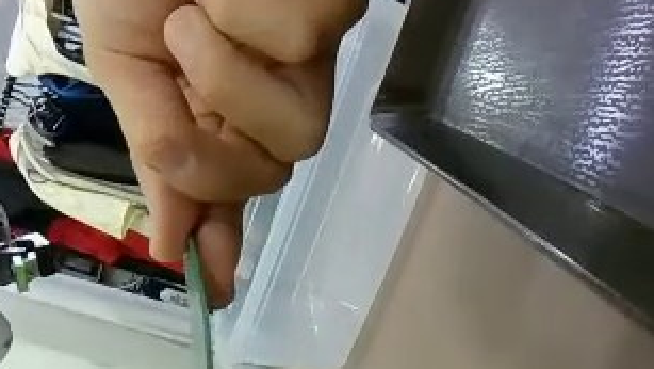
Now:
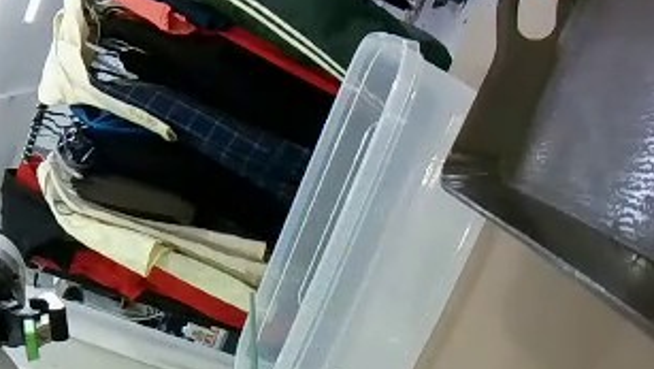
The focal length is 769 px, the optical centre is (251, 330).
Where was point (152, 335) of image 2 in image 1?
[130, 299]
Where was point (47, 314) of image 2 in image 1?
[34, 251]
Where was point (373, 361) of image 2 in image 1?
[342, 275]
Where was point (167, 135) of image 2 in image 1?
hidden
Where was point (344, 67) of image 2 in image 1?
hidden
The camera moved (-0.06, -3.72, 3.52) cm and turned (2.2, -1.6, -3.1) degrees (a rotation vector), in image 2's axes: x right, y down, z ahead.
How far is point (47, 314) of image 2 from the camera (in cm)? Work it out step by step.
Match in image 1: (34, 251)
Lens distortion: small
Corrected for the turn = (34, 251) rotated by (-2.2, 1.6, 3.1) degrees = (61, 270)
Shift in y = 270 − 314 = -44 px
Pixels from centre = 270 − 330 = -60 px
Depth = (focal length × move down − pixels from centre × move ahead) ÷ shift = (769 × (-3.72) − (-60) × 3.52) ÷ (-44) = (-2860.68 − (-211.2)) ÷ (-44) = -2649.48 ÷ (-44) = 60.2 cm
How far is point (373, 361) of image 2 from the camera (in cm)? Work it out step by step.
Match in image 1: (342, 275)
Lens distortion: small
Corrected for the turn = (342, 275) rotated by (-2.2, 1.6, 3.1) degrees = (366, 310)
Shift in y = 310 − 361 = -51 px
Pixels from centre = 310 − 330 = -20 px
Depth = (focal length × move down − pixels from centre × move ahead) ÷ shift = (769 × (-3.72) − (-20) × 3.52) ÷ (-51) = (-2860.68 − (-70.4)) ÷ (-51) = -2790.28 ÷ (-51) = 54.7 cm
